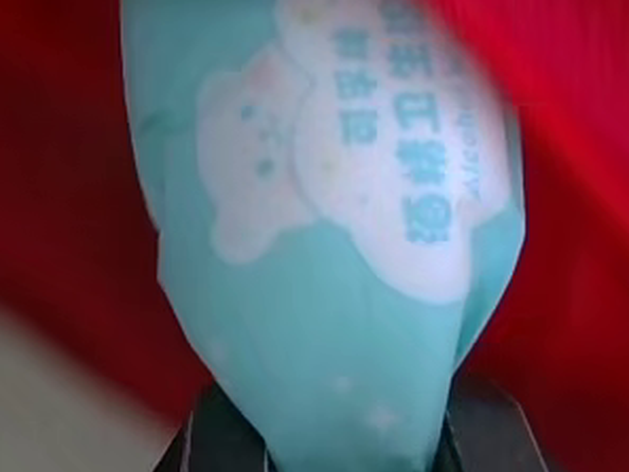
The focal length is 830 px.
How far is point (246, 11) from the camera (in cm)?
7.6
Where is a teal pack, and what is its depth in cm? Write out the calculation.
Pixel: (329, 151)
Endpoints: (185, 329), (513, 264)
Size in the image = sqrt((513 - 185)^2 + (329 - 264)^2) = 334 px
Actual size ≈ 3.0 cm
Distance = focal length * actual size / size in the image = 830 * 3.0 / 334 = 7.5 cm
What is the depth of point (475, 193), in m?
0.073
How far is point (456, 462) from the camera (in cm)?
6.7
